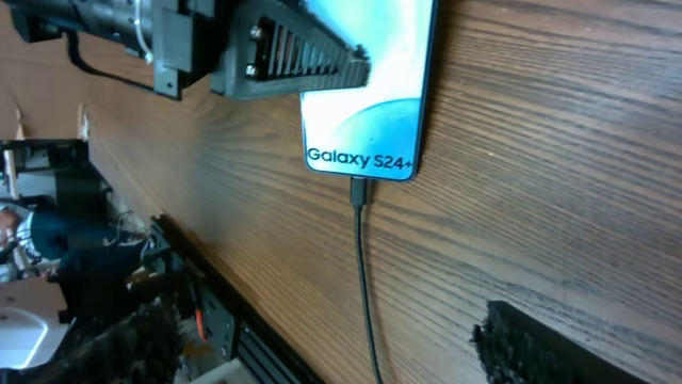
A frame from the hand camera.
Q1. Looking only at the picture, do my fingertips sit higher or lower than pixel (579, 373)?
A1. higher

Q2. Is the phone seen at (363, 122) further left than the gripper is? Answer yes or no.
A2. no

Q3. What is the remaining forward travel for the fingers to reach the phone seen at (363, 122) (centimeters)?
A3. 14.3 centimeters

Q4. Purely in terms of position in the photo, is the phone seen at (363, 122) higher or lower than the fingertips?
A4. higher

